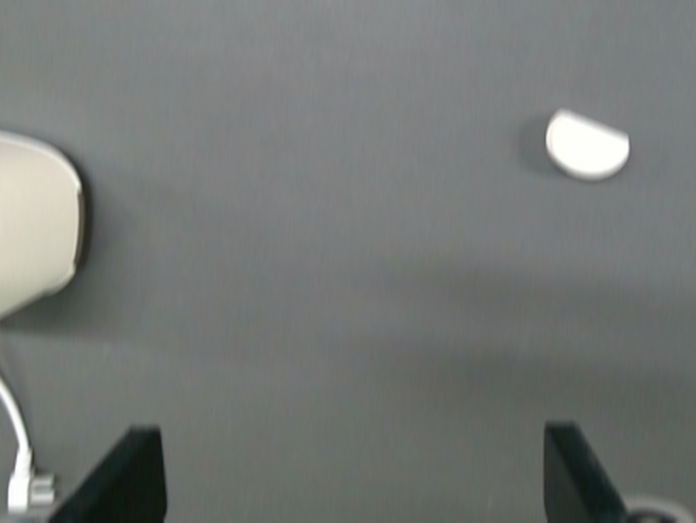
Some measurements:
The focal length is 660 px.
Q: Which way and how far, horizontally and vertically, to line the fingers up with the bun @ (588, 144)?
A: 16.4 centimeters to the right and 9.2 centimeters up
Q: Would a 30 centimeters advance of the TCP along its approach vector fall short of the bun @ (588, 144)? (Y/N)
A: Y
